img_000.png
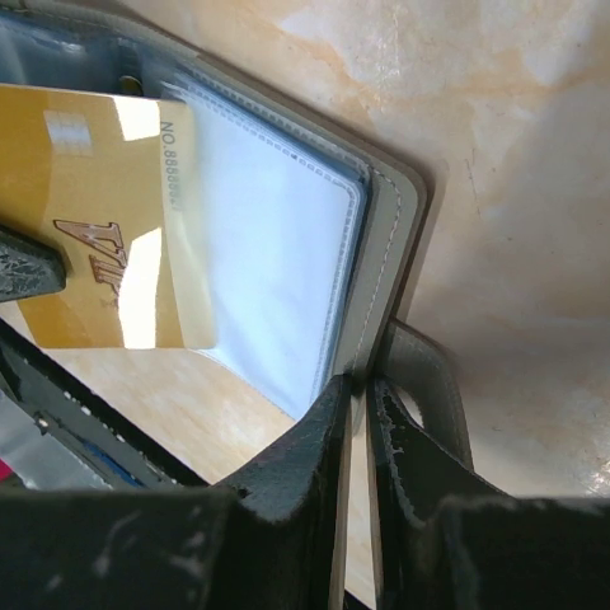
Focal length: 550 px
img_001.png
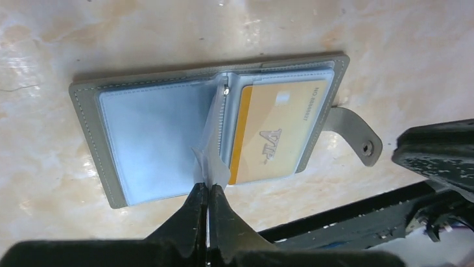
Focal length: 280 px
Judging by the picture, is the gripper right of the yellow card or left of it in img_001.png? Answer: left
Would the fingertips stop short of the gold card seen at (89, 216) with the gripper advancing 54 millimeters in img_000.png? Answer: no
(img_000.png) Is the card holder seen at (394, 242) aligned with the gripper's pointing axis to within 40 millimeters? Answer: no
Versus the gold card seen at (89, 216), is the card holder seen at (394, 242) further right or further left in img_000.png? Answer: right
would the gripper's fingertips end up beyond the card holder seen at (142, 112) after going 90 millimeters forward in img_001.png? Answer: yes
